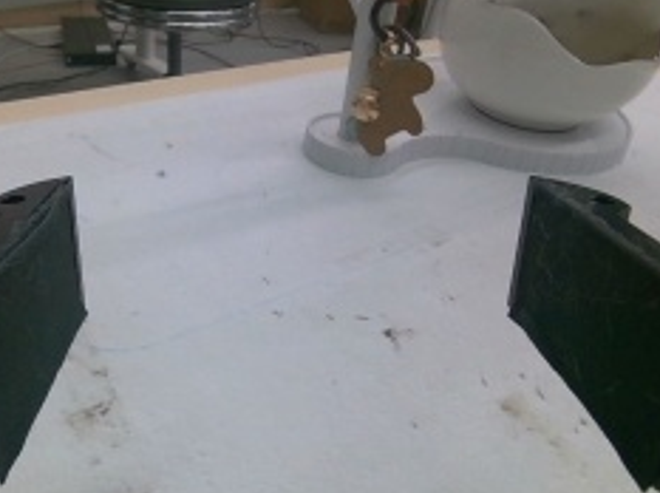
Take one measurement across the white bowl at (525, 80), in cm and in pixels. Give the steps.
Actual size ≈ 12.3 cm
Edges: (447, 1), (625, 101)
Size in pixels = √((625 - 447)² + (101 - 1)²) = 204 px
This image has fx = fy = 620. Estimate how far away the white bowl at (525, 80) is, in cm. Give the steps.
Depth = focal length · actual size / size in pixels = 620 · 12.3 / 204 = 37.4 cm
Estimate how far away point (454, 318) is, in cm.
26.1
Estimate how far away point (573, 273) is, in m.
0.09
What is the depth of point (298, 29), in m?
2.67
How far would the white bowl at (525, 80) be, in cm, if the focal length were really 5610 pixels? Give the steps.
Depth = focal length · actual size / size in pixels = 5610 · 12.3 / 204 = 338.2 cm
